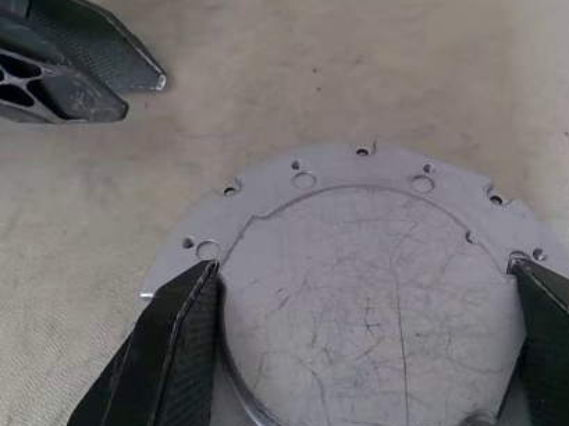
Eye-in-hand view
Measured from the camera, the lid at 367,330 is 0.095 m away.
Pixel 178,11 has a depth from the camera of 0.217 m.
The 3D distance between the lid at 367,330 and pixel 486,311 comes to 0.022 m.
The range from the camera to pixel 405,18 is 0.203 m.
Comparing how far pixel 82,325 and pixel 231,419 are from the camera, the nearer is pixel 231,419.
